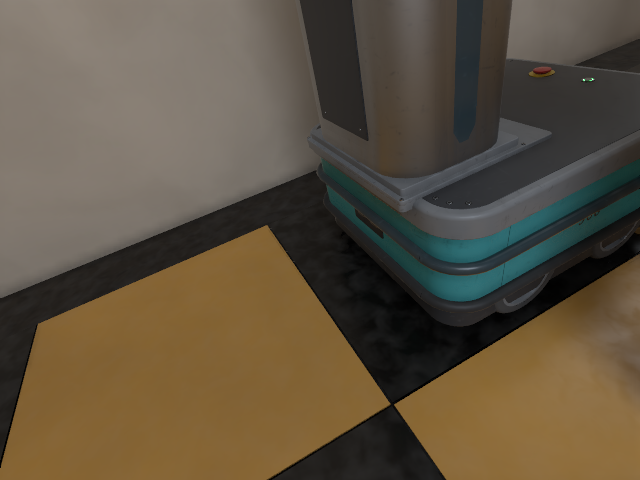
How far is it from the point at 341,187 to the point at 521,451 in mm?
507

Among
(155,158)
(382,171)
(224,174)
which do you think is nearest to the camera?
(382,171)

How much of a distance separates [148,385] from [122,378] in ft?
0.215

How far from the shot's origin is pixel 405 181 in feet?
1.610

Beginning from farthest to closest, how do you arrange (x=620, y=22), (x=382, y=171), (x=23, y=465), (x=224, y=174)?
(x=620, y=22), (x=224, y=174), (x=23, y=465), (x=382, y=171)

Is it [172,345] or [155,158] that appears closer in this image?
[172,345]

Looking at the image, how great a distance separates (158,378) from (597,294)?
79.6 centimetres

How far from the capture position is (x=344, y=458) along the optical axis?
49.8 centimetres

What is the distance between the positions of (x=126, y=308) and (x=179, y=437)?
0.386 m

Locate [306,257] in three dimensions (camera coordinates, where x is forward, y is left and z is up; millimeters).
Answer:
(855, 32, -42)

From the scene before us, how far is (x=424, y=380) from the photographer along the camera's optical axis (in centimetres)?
56.2

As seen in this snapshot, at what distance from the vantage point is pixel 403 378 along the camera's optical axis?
0.571 m

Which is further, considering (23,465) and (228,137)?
(228,137)

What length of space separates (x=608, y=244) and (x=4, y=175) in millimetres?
1307

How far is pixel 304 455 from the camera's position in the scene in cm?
51.1

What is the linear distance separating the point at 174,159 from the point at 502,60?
84.3 cm

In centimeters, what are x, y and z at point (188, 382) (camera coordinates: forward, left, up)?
(64.6, 23.6, -25.6)

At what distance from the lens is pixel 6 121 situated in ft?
2.661

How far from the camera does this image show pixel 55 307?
90.7 centimetres

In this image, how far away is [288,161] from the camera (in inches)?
45.58

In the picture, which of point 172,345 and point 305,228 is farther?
point 305,228

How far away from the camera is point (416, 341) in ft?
2.031

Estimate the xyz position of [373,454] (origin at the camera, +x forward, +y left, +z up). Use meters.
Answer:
(0.494, -0.074, -0.295)
